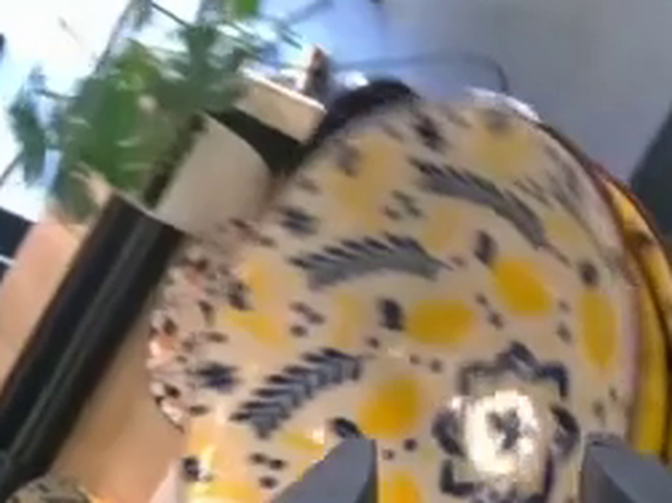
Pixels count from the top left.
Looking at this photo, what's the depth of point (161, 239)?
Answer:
The distance from the camera to point (161, 239) is 604 millimeters.
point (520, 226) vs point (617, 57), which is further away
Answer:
Looking at point (520, 226) and point (617, 57), the one further back is point (617, 57).
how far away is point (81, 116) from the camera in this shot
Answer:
Judging by eye, point (81, 116) is 478 millimeters from the camera.
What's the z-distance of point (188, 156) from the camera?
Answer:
The camera is separated from point (188, 156) by 510 millimeters.
